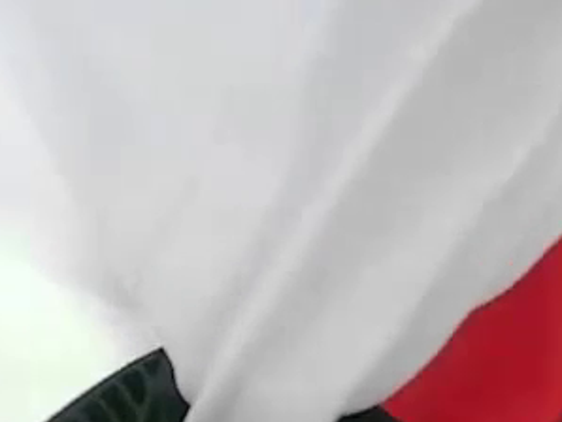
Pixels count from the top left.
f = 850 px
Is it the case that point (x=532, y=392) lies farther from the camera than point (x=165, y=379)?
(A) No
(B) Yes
B
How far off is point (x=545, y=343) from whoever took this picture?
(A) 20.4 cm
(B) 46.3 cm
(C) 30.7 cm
A
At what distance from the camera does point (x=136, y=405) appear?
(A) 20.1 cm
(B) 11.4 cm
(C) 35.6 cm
B
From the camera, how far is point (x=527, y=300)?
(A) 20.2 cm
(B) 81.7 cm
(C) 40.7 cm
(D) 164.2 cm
A
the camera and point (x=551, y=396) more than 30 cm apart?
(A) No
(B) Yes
A
